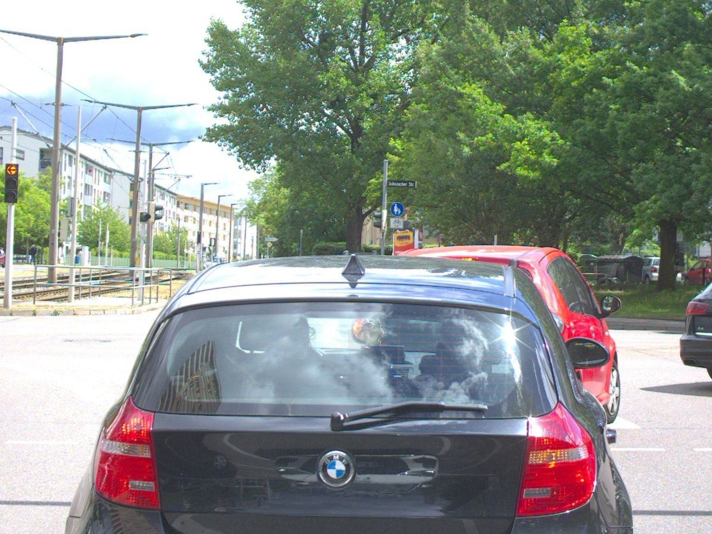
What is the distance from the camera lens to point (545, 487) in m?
4.41

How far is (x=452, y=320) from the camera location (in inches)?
182

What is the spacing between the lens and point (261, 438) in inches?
174

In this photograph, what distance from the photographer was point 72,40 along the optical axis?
6293cm

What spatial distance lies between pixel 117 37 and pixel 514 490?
198 ft

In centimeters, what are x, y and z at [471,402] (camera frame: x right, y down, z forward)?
(36, 41, 500)

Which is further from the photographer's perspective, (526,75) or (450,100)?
(450,100)

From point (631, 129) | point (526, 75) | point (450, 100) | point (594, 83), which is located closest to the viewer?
point (631, 129)

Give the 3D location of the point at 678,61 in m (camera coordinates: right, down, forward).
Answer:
(8.79, -5.55, 44.35)

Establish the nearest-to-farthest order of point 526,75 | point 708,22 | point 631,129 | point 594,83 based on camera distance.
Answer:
1. point 708,22
2. point 631,129
3. point 594,83
4. point 526,75

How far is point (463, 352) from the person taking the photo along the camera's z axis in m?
5.83

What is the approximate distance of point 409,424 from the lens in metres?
4.35

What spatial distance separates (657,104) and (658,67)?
148 centimetres

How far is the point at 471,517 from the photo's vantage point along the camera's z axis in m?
4.36

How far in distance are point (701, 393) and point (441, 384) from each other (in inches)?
478

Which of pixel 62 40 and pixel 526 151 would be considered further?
pixel 62 40

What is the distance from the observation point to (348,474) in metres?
4.31

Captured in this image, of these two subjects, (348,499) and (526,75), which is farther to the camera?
(526,75)

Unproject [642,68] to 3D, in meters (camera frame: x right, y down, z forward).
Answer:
(7.81, -5.39, 44.38)

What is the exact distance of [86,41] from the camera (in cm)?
6306

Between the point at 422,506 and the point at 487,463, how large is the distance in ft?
0.68

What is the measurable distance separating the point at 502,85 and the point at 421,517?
47.7 metres

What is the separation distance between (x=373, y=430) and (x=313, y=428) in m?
0.19
